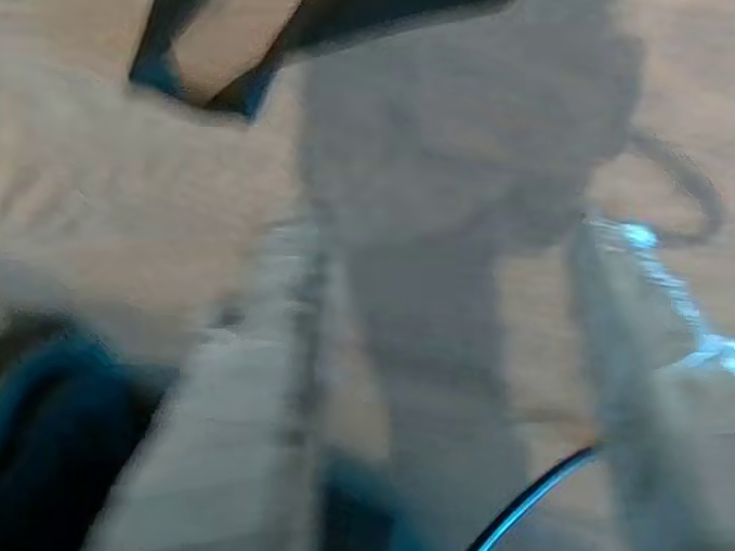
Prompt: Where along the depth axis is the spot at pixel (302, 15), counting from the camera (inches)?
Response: Roughly 11.6 inches.

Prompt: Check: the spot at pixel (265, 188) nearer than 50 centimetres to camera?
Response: yep

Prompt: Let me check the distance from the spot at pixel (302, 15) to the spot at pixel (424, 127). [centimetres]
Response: About 7.2 centimetres, straight-line.

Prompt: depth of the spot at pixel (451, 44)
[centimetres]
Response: About 28.9 centimetres.

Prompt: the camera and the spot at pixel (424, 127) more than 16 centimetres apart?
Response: yep

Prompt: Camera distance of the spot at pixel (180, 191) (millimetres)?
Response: Depth: 381 millimetres.

